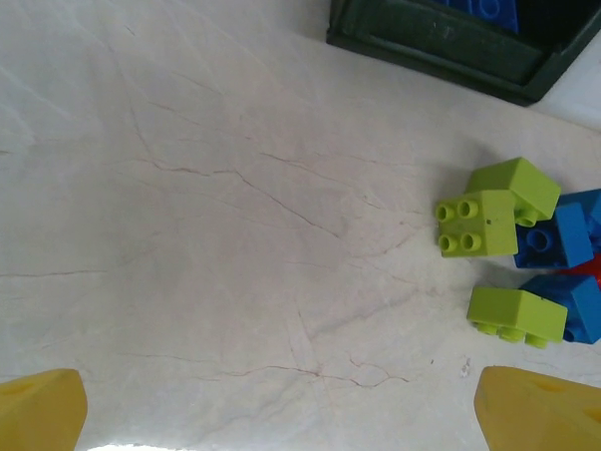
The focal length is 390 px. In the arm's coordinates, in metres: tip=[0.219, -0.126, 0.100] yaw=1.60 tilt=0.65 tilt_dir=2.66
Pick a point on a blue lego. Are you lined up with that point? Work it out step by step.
Blue lego: pixel (577, 293)
Spot straight below the gripper: (211, 339)
Gap right in the image ~ 0.183 m
Gap up in the image ~ 0.017 m
Image right, in the arm's axes = (cos(yaw), sin(yaw)) = (cos(1.60), sin(1.60)) = (-0.029, 1.000)
Image up, in the arm's axes = (-sin(yaw), cos(yaw)) = (-1.000, -0.029)
Move = gap right * image right + gap up * image up = 0.183 * (-0.029, 1.000) + 0.017 * (-1.000, -0.029) = (-0.022, 0.183) m
Goal = tip + move = (0.219, -0.126) + (-0.022, 0.183) = (0.197, 0.057) m
Distance to move = sqrt((-0.022)**2 + 0.183**2) = 0.184 m
Lined up (within 0.02 m)? 0.184 >= 0.02, so no
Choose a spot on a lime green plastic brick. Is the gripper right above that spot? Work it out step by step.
Lime green plastic brick: pixel (515, 314)
Spot straight below the gripper: (211, 339)
Gap right in the image ~ 0.141 m
Gap up in the image ~ 0.008 m
Image right, in the arm's axes = (cos(yaw), sin(yaw)) = (cos(1.60), sin(1.60)) = (-0.029, 1.000)
Image up, in the arm's axes = (-sin(yaw), cos(yaw)) = (-1.000, -0.029)
Move = gap right * image right + gap up * image up = 0.141 * (-0.029, 1.000) + 0.008 * (-1.000, -0.029) = (-0.012, 0.141) m
Goal = tip + move = (0.219, -0.126) + (-0.012, 0.141) = (0.207, 0.015) m
Distance to move = sqrt((-0.012)**2 + 0.141**2) = 0.142 m
Lined up (within 0.02 m)? 0.142 >= 0.02, so no
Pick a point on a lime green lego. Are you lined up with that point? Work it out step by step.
Lime green lego: pixel (475, 222)
Spot straight below the gripper: (211, 339)
Gap right in the image ~ 0.123 m
Gap up in the image ~ 0.052 m
Image right, in the arm's axes = (cos(yaw), sin(yaw)) = (cos(1.60), sin(1.60)) = (-0.029, 1.000)
Image up, in the arm's axes = (-sin(yaw), cos(yaw)) = (-1.000, -0.029)
Move = gap right * image right + gap up * image up = 0.123 * (-0.029, 1.000) + 0.052 * (-1.000, -0.029) = (-0.056, 0.121) m
Goal = tip + move = (0.219, -0.126) + (-0.056, 0.121) = (0.163, -0.005) m
Distance to move = sqrt((-0.056)**2 + 0.121**2) = 0.133 m
Lined up (within 0.02 m)? 0.133 >= 0.02, so no
